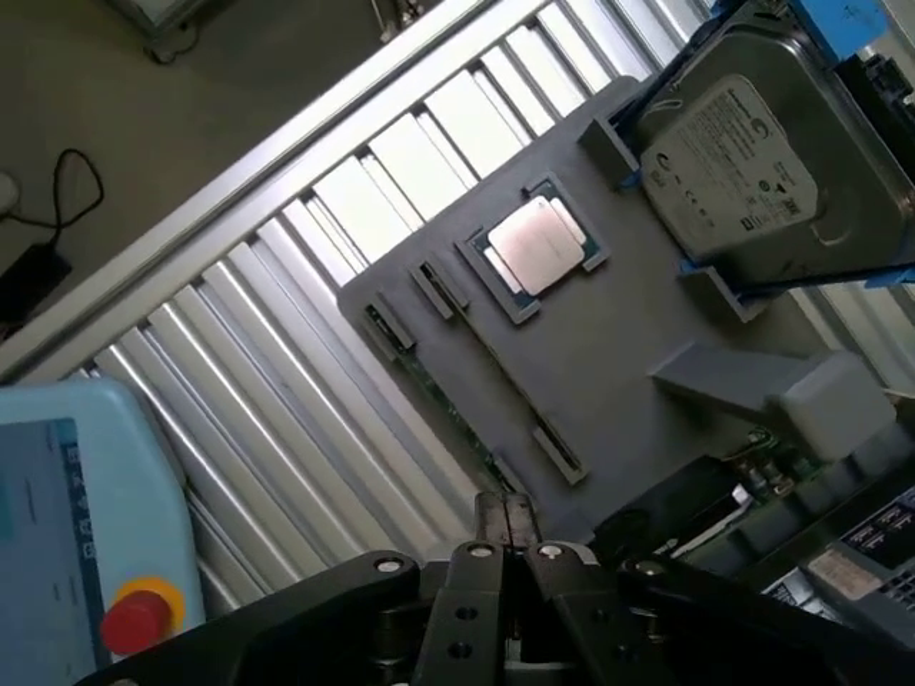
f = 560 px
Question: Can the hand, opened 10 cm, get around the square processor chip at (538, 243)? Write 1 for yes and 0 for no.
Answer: 1

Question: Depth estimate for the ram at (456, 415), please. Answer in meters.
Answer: 0.32 m

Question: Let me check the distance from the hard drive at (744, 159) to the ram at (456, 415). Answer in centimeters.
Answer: 19 cm

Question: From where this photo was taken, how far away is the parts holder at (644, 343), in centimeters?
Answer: 32 cm

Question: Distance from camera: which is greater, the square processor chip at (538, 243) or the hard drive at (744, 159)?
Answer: the square processor chip

